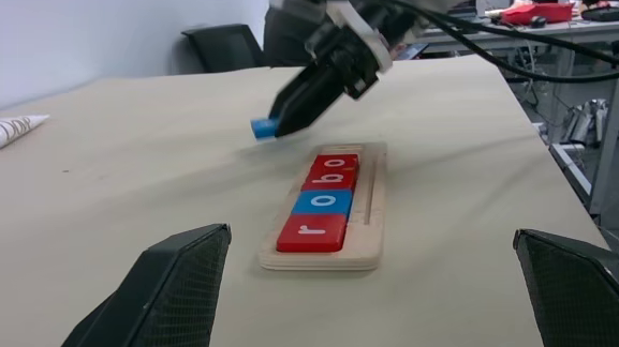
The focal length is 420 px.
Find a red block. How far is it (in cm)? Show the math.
Position in the image: (306, 234)
Endpoints: (281, 233), (344, 233)
Size in the image = 344 - 281 = 63 px
Physical size ≈ 3.5 cm
Distance from the camera = focal length × physical size / size in the image = 420 × 3.5 / 63 = 23.3 cm
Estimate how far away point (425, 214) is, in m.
0.268
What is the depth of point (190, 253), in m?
0.078
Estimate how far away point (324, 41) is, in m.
0.321
